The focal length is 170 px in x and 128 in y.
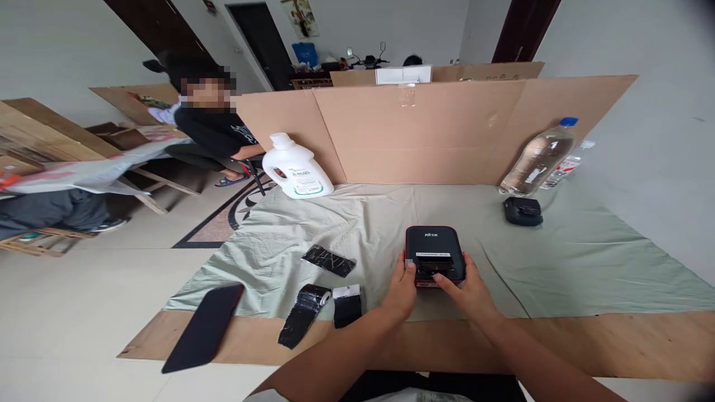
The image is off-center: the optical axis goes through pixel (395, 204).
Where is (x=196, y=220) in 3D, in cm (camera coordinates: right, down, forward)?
(-161.5, 17.7, 141.7)

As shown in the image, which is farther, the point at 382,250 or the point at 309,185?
the point at 309,185

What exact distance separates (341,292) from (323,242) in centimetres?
18.9

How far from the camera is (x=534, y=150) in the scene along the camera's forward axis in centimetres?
54.4

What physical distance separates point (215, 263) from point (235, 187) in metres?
1.620

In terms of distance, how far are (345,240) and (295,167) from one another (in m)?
0.349

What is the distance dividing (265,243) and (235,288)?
0.158 m

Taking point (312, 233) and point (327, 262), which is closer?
point (327, 262)

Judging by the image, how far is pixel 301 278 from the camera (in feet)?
1.432

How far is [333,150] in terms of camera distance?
24.90 inches

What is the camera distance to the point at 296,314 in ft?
1.212

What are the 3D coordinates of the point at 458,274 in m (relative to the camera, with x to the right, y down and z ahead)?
(0.124, 0.180, 0.336)

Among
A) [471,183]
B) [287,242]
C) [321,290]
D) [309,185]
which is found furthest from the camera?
[471,183]

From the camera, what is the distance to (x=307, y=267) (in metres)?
0.456

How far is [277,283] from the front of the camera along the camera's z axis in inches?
17.29

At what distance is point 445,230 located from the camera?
16.52 inches

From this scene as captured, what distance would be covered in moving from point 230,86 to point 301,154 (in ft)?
4.043

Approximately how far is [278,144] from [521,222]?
0.791 metres

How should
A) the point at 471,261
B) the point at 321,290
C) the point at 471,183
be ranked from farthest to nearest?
the point at 471,183
the point at 321,290
the point at 471,261

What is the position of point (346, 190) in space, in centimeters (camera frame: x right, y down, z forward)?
(-20.1, -6.9, 72.6)

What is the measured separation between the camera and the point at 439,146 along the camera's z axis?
1.925ft

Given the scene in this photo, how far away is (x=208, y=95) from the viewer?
102.2cm

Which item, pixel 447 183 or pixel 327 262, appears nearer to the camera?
pixel 327 262
